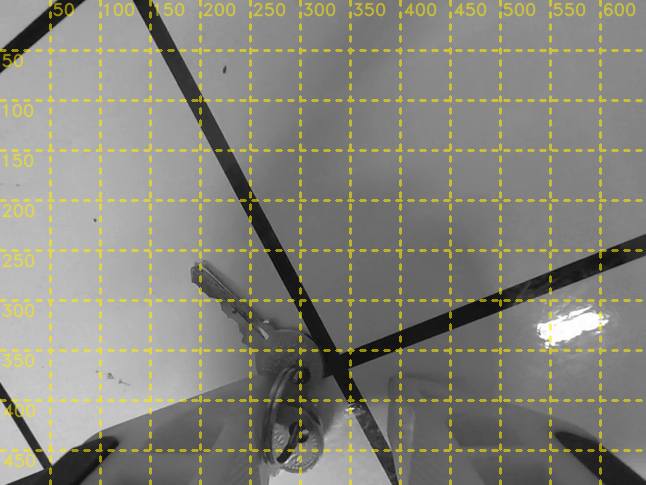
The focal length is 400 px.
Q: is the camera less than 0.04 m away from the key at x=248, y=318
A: No.
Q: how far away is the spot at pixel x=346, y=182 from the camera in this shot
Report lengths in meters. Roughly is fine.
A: 0.08 m.
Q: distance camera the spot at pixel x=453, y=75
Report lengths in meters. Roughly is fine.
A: 0.07 m.
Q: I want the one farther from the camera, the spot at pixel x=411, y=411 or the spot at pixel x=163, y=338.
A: The spot at pixel x=163, y=338.
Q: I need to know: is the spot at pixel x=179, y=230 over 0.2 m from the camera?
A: No.
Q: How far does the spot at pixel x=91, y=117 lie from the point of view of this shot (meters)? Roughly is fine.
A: 0.09 m.
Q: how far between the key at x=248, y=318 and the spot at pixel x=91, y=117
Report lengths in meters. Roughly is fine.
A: 0.06 m.
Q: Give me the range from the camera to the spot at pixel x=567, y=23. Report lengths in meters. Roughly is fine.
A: 0.07 m.
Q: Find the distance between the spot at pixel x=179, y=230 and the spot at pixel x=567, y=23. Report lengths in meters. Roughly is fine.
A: 0.09 m.
